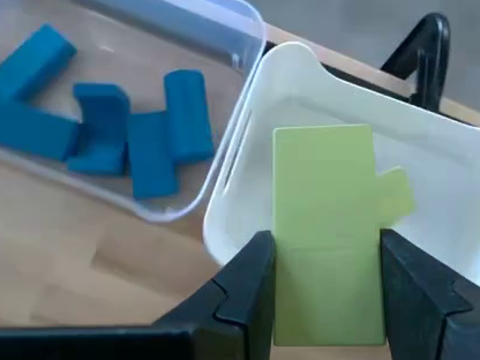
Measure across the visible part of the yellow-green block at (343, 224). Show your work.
Real size: about 5.8 cm
Edges: (343, 125), (343, 345)
Apparent size = 345 - 125 = 220 px
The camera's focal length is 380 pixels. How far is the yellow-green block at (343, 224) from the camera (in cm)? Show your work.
Depth = focal length * real size / apparent size = 380 * 5.8 / 220 = 10.0 cm
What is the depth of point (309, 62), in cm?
24.1
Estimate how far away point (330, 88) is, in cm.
26.5
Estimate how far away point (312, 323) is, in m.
0.09
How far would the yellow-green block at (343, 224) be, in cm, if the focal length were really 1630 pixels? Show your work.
Depth = focal length * real size / apparent size = 1630 * 5.8 / 220 = 43.0 cm
